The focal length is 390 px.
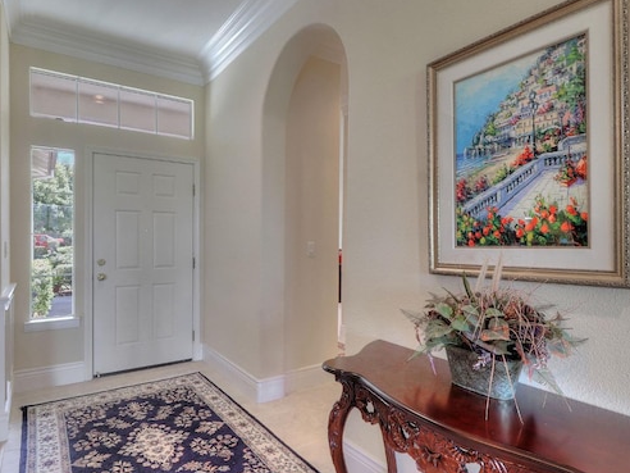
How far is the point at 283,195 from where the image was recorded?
3.05m

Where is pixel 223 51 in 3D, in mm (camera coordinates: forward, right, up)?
(3499, -815, 1636)

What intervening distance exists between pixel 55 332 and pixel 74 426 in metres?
1.09

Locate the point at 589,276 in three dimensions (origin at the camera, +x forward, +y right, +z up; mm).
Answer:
(1187, 831, -121)

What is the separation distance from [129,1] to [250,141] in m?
1.30

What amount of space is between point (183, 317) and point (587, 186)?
3.56 m

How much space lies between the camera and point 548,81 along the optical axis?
1.29 meters

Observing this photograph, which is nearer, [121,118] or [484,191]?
[484,191]

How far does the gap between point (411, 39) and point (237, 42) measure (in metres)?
1.98

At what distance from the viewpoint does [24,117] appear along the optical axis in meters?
3.19

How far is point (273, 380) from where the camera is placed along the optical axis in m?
2.99

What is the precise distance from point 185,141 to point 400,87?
2677 millimetres

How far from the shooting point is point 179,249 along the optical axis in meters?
3.86

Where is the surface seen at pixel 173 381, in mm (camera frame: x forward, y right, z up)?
(3328, -1223, -1252)

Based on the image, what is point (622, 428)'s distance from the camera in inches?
40.1

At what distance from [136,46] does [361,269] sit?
120 inches

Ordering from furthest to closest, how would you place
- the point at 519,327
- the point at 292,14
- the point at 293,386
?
the point at 293,386, the point at 292,14, the point at 519,327

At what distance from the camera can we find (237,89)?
334 centimetres

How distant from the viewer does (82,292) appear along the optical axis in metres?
3.40

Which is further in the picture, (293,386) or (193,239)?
(193,239)

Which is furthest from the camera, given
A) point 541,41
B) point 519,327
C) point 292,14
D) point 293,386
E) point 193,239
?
point 193,239

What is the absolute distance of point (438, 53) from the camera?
5.47 ft

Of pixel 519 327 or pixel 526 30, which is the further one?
pixel 526 30
